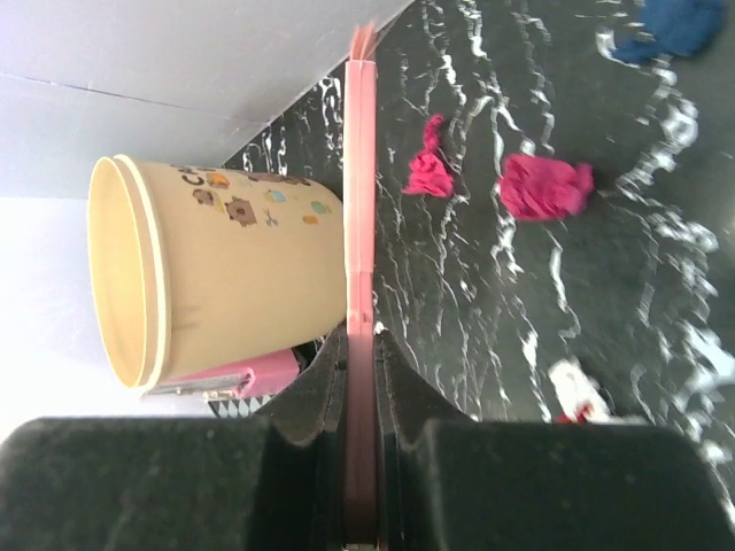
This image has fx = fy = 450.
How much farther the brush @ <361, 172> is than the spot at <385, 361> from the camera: 0.020 m.
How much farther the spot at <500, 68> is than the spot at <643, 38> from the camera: 0.081 m.
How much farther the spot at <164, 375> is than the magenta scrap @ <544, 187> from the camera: 0.090 m.
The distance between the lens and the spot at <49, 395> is 0.780 m.
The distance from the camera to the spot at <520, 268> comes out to 0.380 m.
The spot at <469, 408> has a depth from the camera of 0.435 m.
